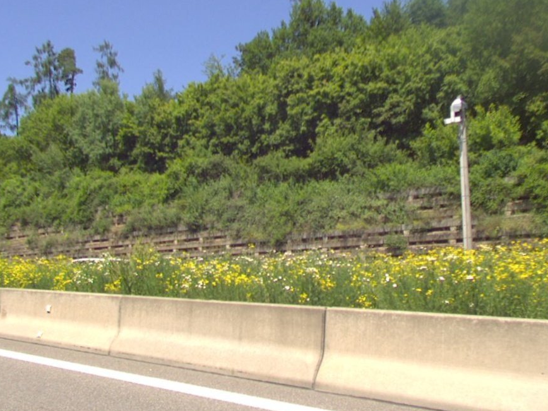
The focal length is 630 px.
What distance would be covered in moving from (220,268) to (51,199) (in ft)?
162

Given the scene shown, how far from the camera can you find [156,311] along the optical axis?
8321mm

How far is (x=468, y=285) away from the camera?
6297mm

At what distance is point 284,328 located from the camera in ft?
22.8

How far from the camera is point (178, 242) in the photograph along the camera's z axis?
41.6 meters

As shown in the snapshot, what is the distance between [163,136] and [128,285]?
4297cm

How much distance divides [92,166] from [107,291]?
50219 millimetres

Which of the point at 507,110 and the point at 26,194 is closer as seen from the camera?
the point at 507,110

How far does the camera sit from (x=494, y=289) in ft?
20.7

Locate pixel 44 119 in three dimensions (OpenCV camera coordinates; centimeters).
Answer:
(-2249, -819, 6109)

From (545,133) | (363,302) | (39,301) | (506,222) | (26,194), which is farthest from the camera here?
(26,194)

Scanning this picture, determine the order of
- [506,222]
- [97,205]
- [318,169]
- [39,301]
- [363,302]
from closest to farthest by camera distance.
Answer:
[363,302] < [39,301] < [506,222] < [318,169] < [97,205]

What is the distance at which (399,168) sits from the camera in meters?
33.4

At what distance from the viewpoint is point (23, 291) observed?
11.8 meters

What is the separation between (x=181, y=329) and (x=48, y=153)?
57.3m

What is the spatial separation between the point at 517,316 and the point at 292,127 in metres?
37.9

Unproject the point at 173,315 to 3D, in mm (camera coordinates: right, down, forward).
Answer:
(-1313, 1400, 8089)

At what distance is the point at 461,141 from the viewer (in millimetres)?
32223

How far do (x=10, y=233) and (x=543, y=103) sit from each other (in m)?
45.3

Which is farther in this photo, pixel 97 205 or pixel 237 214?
pixel 97 205

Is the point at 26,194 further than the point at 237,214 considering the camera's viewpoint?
Yes

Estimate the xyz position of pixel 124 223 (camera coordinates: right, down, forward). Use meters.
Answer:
(-11.16, 1.28, 46.32)

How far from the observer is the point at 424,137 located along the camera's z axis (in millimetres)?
38441
